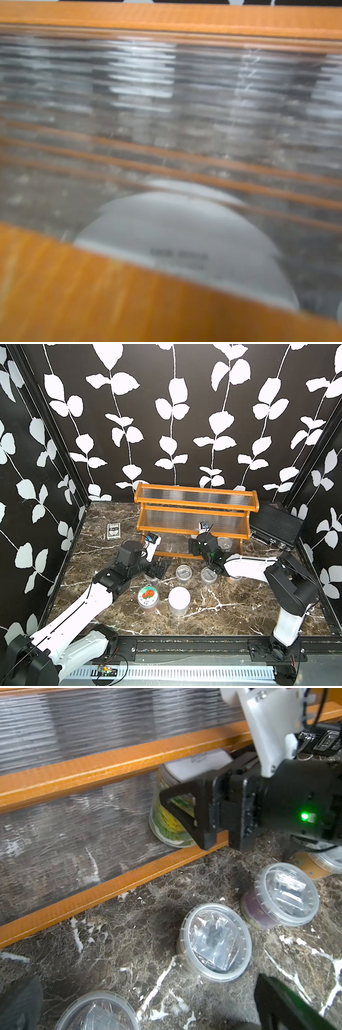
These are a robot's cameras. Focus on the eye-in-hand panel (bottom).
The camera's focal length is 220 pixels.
distance from fingertips to the end cup at (97, 1029): 11 cm
the yellow-labelled jar at (167, 829) left/right of gripper: right
forward reach from the gripper tips to the yellow-labelled jar at (167, 829): 23 cm
